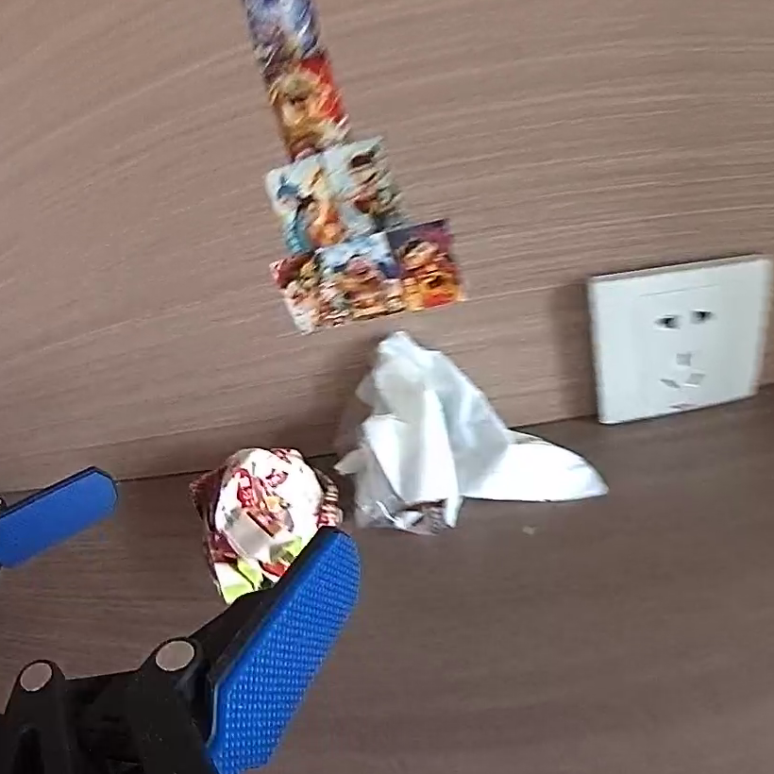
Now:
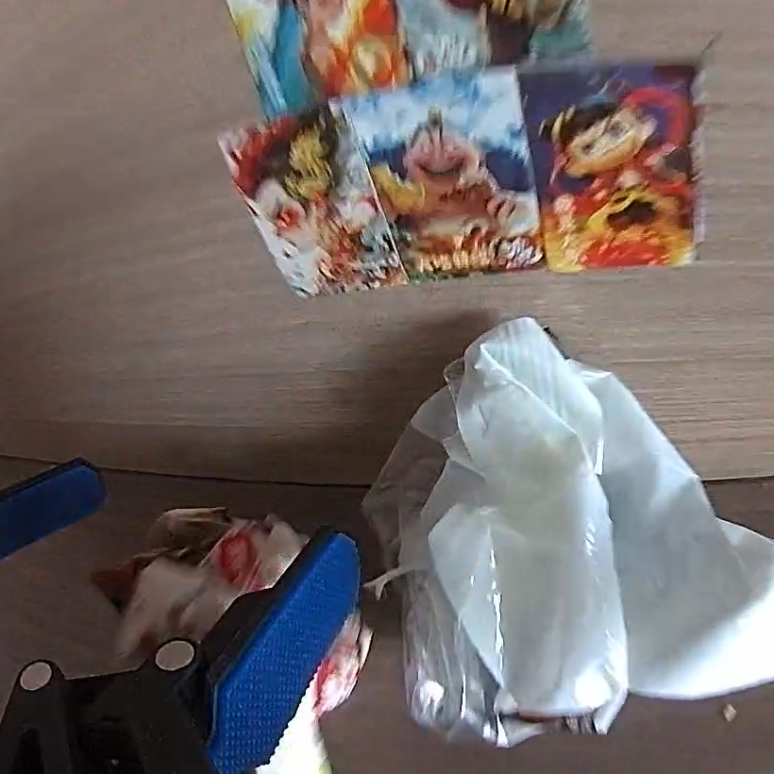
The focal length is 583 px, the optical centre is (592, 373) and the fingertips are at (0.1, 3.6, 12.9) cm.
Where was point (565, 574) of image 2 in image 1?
[424, 438]
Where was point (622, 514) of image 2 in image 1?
[448, 411]
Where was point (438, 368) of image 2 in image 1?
[367, 364]
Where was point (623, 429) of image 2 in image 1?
[445, 374]
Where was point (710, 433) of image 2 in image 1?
[510, 391]
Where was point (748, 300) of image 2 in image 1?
[497, 313]
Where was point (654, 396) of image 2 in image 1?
[473, 369]
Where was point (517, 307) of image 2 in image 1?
[398, 329]
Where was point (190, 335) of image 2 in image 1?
[245, 362]
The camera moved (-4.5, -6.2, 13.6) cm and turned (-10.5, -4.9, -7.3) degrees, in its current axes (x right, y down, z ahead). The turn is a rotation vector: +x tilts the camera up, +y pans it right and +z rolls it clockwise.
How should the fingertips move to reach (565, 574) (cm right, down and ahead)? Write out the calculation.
Same point in image 1: (424, 438)
Lens distortion: small
With the camera's turn undone = (424, 438) rotated by (10.5, 4.9, 7.3) degrees = (477, 313)
Disparity in y = 313 - 574 = -261 px
Pixels from centre = 313 - 373 = -60 px
Depth = (focal length * move down - pixels from centre * move ahead) / disparity = (583 * (-6.2) - (-60) * 13.6) / (-261) = (-3614.6 - (-816)) / (-261) = -2798.6 / (-261) = 10.7 cm
Right of the camera = (x - centre x) * depth / focal length = (565 - 592) * 10.7 / 583 = -0.5 cm
Down from the camera = (y - centre y) * depth / focal length = (574 - 373) * 10.7 / 583 = 3.7 cm
From the fingertips = (right, down, depth) - fingertips = (-0.5, 3.7, 10.7) - (0.1, 3.6, 12.9) = (-0.6, 0.1, -2.2) cm
Is that point where the fingertips would close? yes
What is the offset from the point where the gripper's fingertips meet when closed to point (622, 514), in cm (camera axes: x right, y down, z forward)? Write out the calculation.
Same point in image 1: (448, 411)
Lens distortion: small
With the camera's turn undone = (448, 411) rotated by (10.5, 4.9, 7.3) degrees = (502, 289)
Disparity in y = 289 - 514 = -225 px
Pixels from centre = 289 - 373 = -84 px
Depth = (focal length * move down - pixels from centre * move ahead) / disparity = (583 * (-6.2) - (-84) * 13.6) / (-225) = (-3614.6 - (-1142.4)) / (-225) = -2472.2 / (-225) = 11.0 cm
Right of the camera = (x - centre x) * depth / focal length = (622 - 592) * 11.0 / 583 = 0.6 cm
Down from the camera = (y - centre y) * depth / focal length = (514 - 373) * 11.0 / 583 = 2.7 cm
From the fingertips = (right, down, depth) - fingertips = (0.6, 2.7, 11.0) - (0.1, 3.6, 12.9) = (0.5, -0.9, -1.9) cm
Is that point where the fingertips would close? maybe
